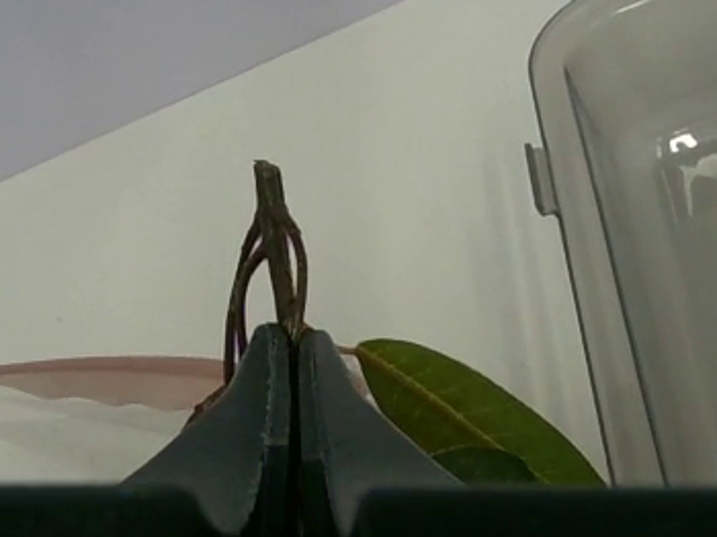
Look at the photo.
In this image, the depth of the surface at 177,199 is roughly 23 inches.
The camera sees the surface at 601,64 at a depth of 15 inches.
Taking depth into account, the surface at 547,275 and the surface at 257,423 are 13 inches apart.
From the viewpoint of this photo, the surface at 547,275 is 16 inches away.
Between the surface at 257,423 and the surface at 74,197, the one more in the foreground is the surface at 257,423.
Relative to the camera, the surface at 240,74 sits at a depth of 25 inches.
